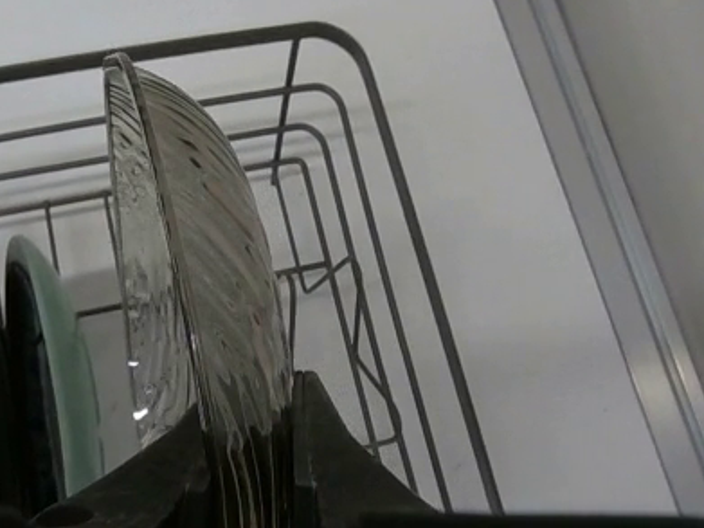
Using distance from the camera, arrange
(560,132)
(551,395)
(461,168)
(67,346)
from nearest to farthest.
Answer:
(67,346), (551,395), (461,168), (560,132)

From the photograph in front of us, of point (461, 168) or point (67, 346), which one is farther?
point (461, 168)

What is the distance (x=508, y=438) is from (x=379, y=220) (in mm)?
139

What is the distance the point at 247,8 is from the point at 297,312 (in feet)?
0.629

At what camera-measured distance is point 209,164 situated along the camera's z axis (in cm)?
13.6

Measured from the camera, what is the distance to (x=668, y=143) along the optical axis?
0.447 meters

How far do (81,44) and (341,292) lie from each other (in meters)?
0.210

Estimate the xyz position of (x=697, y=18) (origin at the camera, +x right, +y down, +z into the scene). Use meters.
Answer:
(0.191, -0.135, 0.410)

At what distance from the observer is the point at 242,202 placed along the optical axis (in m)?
0.137

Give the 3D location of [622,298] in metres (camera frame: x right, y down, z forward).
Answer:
(0.158, 0.020, 0.426)

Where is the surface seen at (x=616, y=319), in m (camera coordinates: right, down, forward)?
(0.153, 0.033, 0.421)

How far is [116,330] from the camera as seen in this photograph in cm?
36.1

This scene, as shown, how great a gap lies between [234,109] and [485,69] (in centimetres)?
15.8

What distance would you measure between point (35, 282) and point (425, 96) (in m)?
0.274

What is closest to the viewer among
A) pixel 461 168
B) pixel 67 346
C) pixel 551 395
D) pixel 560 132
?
pixel 67 346

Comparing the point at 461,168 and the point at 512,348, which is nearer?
the point at 512,348

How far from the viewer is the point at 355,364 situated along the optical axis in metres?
0.378

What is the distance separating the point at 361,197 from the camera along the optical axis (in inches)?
16.11

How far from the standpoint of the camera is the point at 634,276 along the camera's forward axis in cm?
43.9

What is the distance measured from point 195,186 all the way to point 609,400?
333 millimetres

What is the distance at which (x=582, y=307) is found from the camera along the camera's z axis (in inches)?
16.30

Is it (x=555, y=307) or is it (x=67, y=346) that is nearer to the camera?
(x=67, y=346)

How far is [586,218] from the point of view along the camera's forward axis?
44.0 centimetres
